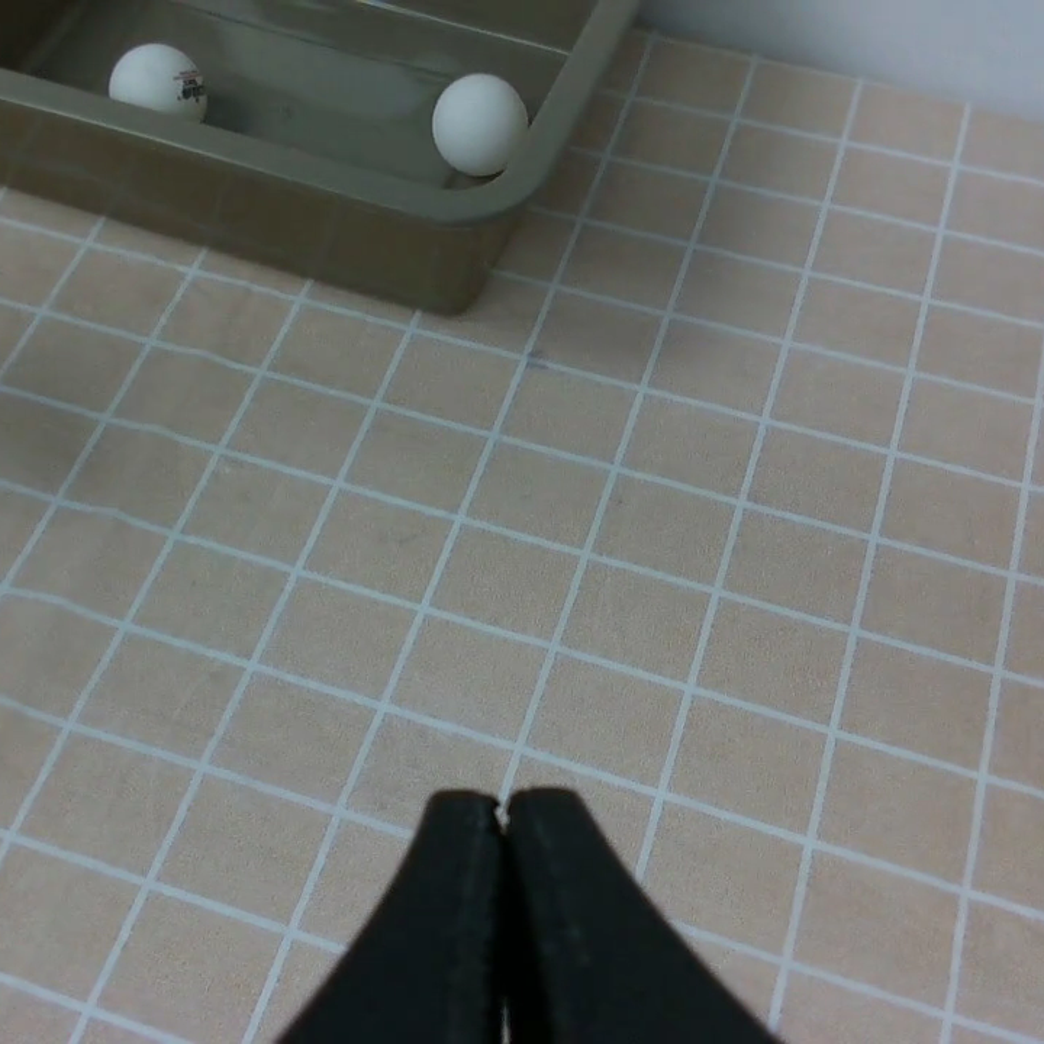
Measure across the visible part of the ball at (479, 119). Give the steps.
Real size: about 3.9 cm
Edges: (453, 166), (502, 80)
Size in pixels = sqrt((502 - 453)^2 + (166 - 80)^2) = 99 px
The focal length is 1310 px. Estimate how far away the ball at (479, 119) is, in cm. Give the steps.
Distance = focal length * real size / size in pixels = 1310 * 3.9 / 99 = 51.6 cm
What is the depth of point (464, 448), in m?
0.492
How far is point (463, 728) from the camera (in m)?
0.433
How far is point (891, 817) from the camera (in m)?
0.417
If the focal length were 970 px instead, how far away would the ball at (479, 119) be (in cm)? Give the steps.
Distance = focal length * real size / size in pixels = 970 * 3.9 / 99 = 38.2 cm
